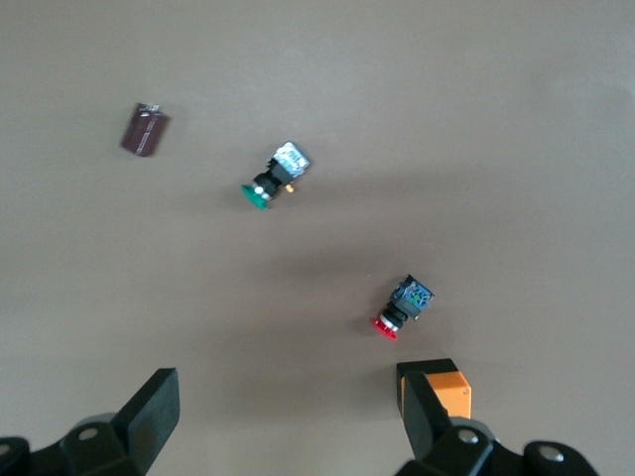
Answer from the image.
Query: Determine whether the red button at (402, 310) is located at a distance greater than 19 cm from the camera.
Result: Yes
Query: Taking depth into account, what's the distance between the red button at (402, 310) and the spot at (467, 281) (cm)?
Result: 9.8 cm
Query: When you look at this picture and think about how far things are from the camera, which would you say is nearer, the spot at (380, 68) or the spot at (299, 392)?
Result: The spot at (380, 68)
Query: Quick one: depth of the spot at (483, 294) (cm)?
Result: 49.2 cm
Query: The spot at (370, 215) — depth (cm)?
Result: 46.2 cm
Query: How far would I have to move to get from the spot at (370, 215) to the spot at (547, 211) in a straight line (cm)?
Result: 21.7 cm
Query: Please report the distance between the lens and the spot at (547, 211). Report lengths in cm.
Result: 46.6 cm
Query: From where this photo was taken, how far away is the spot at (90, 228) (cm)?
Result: 45.7 cm
